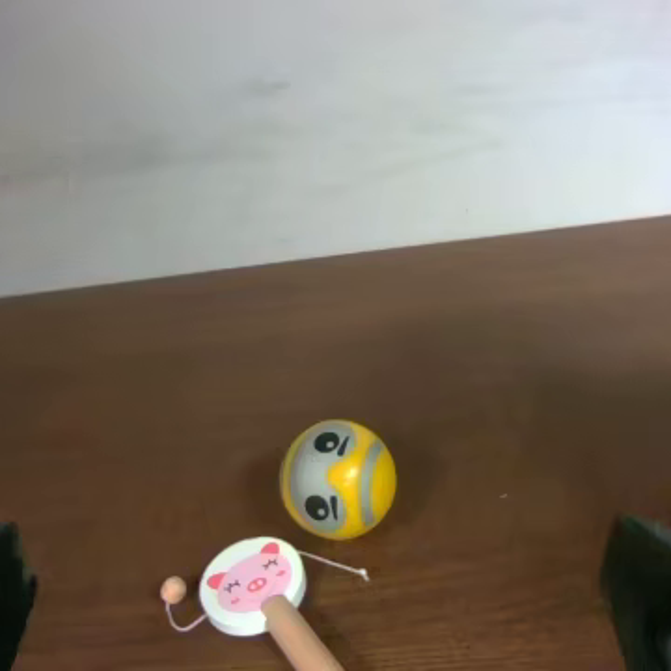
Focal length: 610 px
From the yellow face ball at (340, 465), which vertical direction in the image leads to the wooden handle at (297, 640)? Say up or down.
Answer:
Down.
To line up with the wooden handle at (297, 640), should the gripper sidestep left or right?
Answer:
Left.
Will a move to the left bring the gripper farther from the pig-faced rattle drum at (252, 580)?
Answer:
Nope.
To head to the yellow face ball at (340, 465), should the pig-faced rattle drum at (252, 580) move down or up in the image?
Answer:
Up.
